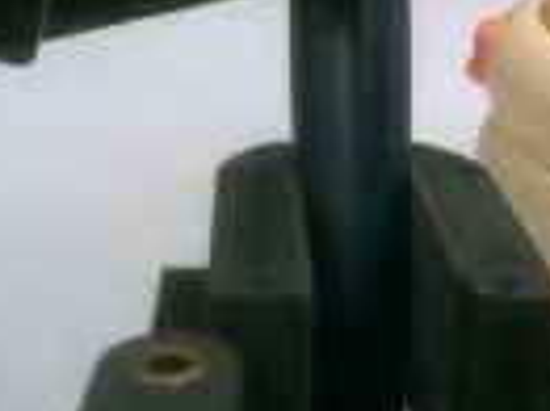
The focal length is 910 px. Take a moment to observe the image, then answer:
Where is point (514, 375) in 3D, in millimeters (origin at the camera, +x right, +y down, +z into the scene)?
(19, 13, 72)

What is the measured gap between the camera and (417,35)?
1.559 ft

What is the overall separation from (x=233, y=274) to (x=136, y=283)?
0.832ft

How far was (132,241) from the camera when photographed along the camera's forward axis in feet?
1.114

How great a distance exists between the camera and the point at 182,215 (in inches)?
13.85

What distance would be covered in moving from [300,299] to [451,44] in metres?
0.419

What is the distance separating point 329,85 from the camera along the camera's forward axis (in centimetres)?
8.2

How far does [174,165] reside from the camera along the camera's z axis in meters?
0.381

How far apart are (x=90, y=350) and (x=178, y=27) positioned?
245 mm

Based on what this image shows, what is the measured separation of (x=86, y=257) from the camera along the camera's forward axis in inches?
13.09

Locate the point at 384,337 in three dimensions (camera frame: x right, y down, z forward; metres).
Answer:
(0.010, 0.012, 0.087)

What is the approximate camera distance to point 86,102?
1.392 feet

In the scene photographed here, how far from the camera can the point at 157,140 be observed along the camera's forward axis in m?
0.398

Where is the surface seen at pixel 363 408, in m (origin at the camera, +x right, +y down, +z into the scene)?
(0.008, 0.019, 0.088)

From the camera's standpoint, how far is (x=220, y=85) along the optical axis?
1.435ft
